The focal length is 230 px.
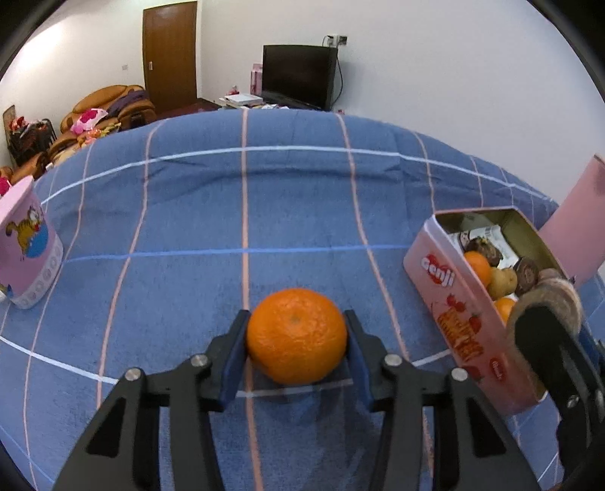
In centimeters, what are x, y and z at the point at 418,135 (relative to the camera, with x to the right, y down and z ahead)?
(13.5, -13.5, 20.2)

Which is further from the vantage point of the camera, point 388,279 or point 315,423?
point 388,279

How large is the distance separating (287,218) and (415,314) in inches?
4.55

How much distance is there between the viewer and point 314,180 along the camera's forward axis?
181 millimetres

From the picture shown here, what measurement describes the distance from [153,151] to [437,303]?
254 millimetres

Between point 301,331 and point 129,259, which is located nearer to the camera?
point 301,331

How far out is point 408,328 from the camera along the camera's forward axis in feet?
0.428

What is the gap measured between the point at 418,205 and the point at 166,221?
0.221 metres

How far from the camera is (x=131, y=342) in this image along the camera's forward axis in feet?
0.337

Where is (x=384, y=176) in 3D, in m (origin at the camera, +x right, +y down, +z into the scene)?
(0.079, -0.073, 0.187)

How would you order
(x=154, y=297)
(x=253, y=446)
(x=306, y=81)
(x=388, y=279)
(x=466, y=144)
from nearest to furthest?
(x=253, y=446), (x=154, y=297), (x=388, y=279), (x=466, y=144), (x=306, y=81)

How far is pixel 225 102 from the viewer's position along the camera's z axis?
1.628 m

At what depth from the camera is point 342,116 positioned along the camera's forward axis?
192 mm

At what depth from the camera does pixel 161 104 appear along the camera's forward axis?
2717mm

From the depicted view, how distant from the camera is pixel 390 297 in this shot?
144 mm

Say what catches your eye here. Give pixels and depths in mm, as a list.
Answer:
- blue cloth (242, 212): 171 mm

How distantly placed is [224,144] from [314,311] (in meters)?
0.154

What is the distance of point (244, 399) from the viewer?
0.097 meters
